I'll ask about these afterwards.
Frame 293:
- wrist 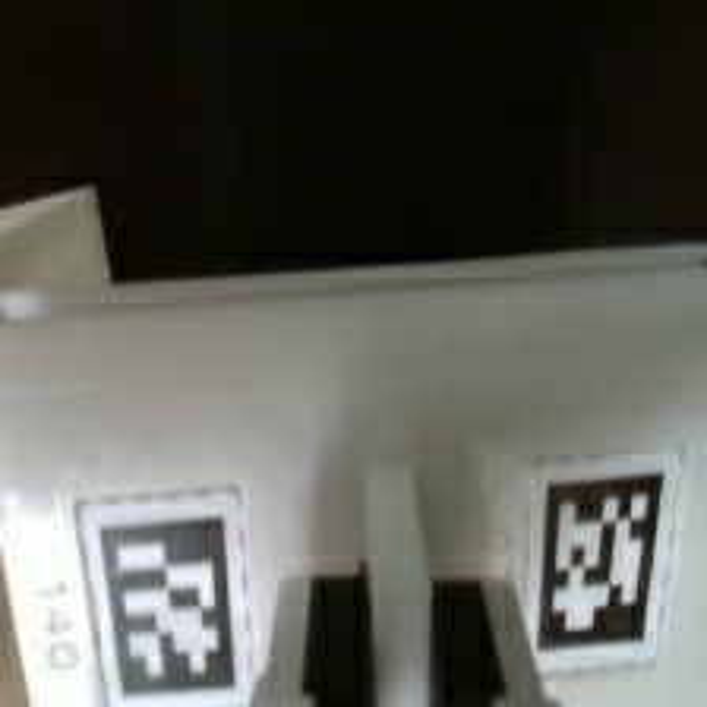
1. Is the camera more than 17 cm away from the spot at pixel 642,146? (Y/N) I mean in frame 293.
N
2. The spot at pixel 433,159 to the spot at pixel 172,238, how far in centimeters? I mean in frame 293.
6.8 cm
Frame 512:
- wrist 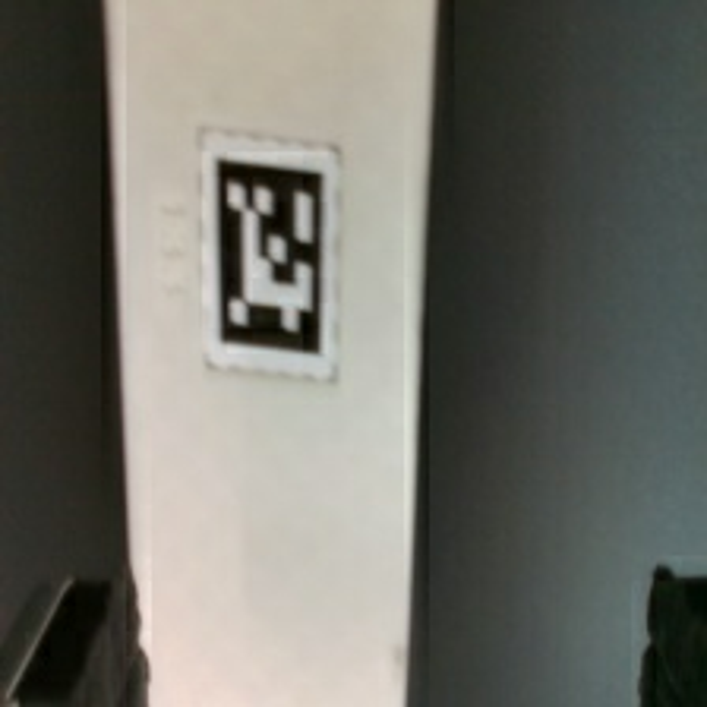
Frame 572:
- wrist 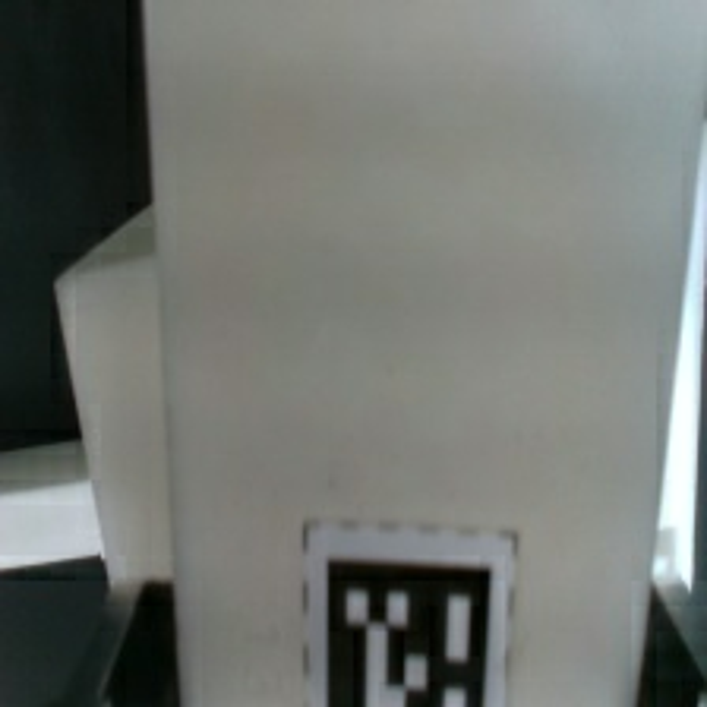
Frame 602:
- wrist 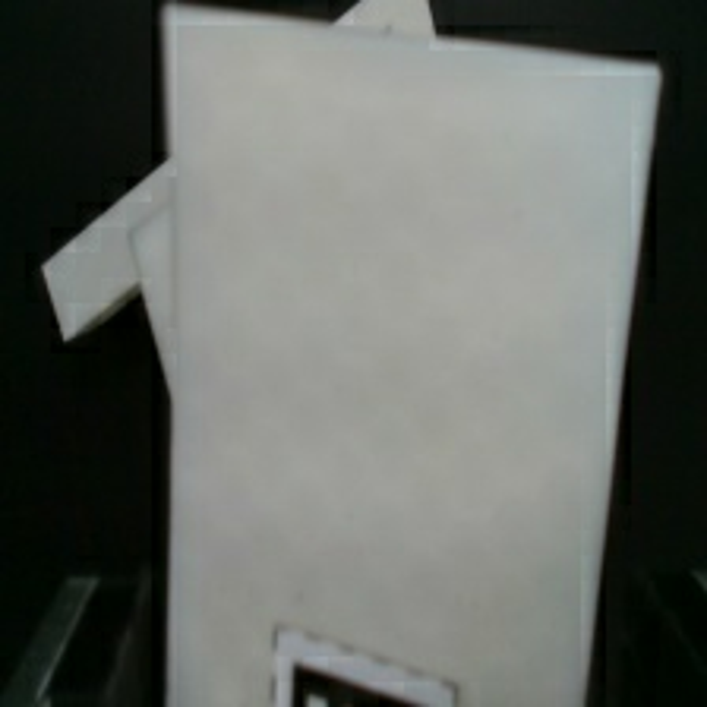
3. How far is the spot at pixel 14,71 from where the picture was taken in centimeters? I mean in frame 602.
23.3 cm
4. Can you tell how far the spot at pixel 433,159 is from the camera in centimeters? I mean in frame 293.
12.8 cm
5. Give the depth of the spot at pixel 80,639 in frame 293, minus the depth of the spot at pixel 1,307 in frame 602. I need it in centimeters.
-15.9 cm
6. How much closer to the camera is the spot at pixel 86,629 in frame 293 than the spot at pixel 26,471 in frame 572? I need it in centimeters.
14.5 cm
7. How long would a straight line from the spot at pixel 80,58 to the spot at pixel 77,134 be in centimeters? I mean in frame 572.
1.8 cm
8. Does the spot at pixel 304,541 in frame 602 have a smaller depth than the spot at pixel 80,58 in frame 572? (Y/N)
Y
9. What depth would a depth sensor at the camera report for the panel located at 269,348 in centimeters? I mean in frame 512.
9.4 cm
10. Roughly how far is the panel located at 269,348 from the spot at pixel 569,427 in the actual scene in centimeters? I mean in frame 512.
8.1 cm
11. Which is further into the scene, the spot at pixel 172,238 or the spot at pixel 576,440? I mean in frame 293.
The spot at pixel 172,238
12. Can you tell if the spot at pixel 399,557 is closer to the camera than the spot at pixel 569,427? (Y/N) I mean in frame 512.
Y
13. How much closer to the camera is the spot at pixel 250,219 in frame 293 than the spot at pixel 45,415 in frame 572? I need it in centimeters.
10.9 cm
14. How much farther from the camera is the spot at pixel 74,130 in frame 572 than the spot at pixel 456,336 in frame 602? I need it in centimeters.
14.5 cm
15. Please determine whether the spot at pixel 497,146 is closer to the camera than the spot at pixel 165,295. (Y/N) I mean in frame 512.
N
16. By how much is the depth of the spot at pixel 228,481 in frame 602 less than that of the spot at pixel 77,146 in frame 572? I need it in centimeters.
14.1 cm
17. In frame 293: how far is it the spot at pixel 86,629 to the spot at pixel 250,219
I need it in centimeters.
6.6 cm
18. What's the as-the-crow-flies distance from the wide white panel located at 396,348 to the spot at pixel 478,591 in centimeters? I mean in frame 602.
2.4 cm
